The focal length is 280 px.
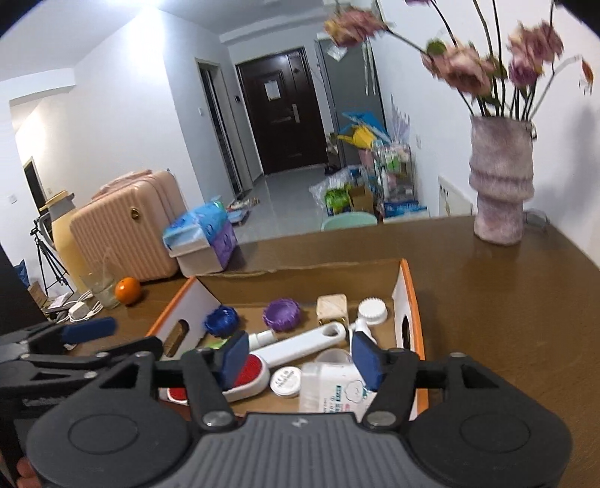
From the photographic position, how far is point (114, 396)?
5.5cm

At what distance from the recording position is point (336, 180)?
2.587 meters

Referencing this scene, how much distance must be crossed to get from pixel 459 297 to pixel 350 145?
271.0 cm

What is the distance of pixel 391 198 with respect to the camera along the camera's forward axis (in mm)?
1931

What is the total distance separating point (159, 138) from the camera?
2325 mm

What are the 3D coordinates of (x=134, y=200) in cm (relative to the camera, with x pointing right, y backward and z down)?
(-33.8, -48.0, -14.3)

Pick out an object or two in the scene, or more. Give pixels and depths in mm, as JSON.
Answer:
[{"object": "white bottle", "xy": [330, 390], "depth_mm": 226}]

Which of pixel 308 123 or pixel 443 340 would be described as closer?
pixel 443 340

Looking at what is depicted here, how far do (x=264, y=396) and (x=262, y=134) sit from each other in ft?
15.409

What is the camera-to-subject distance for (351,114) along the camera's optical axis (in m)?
2.291

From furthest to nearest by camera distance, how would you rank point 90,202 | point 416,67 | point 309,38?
point 309,38 > point 416,67 > point 90,202

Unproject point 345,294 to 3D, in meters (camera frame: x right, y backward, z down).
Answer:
(0.061, -0.387, 0.032)

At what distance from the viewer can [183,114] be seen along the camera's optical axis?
2.326 meters

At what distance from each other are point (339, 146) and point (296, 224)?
1.011 meters

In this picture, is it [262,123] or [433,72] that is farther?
[262,123]

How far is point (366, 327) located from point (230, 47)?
16.435 feet

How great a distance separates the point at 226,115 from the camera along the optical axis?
11.484 ft

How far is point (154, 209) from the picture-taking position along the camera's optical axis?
0.507m
